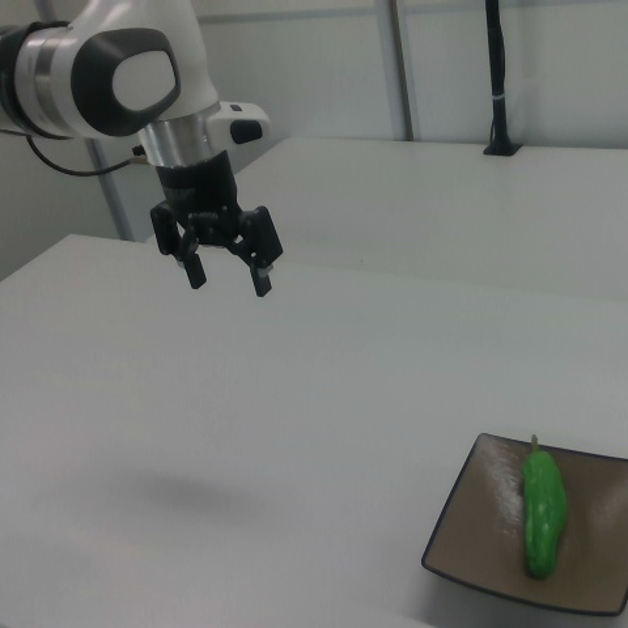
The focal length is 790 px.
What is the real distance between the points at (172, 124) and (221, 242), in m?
0.143
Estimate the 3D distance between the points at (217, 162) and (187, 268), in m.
0.154
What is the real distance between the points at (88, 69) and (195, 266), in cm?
30.3
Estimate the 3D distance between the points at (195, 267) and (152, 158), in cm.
16.2
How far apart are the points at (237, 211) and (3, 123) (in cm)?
23.8
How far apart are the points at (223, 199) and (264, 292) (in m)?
0.119
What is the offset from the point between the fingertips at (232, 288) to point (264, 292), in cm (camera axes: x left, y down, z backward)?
-4.2, 0.5, 2.4
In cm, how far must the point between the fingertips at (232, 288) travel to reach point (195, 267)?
5.0
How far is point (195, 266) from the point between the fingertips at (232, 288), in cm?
5.1
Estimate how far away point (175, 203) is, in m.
0.829
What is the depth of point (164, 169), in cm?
82.7
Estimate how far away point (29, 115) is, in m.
0.707
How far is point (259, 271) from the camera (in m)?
0.877
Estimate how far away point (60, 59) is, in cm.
66.7
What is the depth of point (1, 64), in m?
0.700
